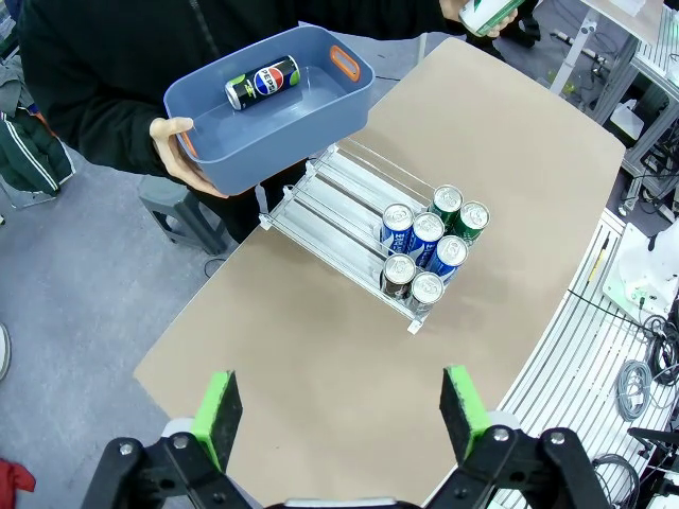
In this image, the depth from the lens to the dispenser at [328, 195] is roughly 78.6 cm.
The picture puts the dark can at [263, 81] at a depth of 53.8 cm.
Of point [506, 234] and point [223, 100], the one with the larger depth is point [506, 234].
